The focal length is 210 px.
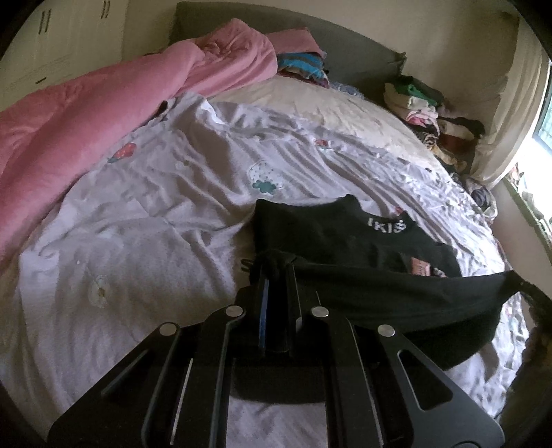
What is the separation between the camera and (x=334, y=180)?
39.5 cm

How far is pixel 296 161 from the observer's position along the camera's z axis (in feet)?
1.293

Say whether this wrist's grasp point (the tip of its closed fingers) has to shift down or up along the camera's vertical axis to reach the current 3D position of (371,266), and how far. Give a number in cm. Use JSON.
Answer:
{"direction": "down", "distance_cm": 2.4}

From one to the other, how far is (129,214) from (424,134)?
1.815 m

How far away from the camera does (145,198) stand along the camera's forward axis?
0.841ft

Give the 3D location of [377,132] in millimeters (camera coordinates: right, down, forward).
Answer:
(461, -398, 830)

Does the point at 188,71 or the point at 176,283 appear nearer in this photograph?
the point at 176,283

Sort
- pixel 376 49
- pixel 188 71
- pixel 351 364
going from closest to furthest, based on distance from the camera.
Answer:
pixel 351 364, pixel 188 71, pixel 376 49

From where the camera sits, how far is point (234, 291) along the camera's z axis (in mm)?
204

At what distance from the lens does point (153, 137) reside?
372mm

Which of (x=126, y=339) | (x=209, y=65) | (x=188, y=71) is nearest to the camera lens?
(x=126, y=339)

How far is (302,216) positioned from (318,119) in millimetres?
586

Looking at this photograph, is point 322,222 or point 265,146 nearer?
point 322,222

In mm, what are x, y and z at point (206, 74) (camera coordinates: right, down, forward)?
(-244, -510, 593)

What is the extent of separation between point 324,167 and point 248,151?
16.1 centimetres

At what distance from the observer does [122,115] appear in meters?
0.303

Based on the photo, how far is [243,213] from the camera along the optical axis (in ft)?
0.872

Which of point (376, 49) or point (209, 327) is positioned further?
point (376, 49)

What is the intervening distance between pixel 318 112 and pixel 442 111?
1381 mm

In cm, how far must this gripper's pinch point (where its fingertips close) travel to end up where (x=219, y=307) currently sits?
9.5

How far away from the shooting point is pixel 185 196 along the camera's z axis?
277 millimetres

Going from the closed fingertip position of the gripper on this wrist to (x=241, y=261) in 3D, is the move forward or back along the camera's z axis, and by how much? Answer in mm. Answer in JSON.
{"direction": "forward", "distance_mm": 98}

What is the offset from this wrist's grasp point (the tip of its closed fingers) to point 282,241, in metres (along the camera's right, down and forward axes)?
(0.007, -0.011, 0.101)

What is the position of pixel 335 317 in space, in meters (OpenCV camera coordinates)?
(0.023, 0.038, 0.075)

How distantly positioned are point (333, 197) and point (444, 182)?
65.3cm

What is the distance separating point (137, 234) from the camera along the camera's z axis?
0.698 feet

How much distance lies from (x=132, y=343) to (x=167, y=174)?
25.3cm
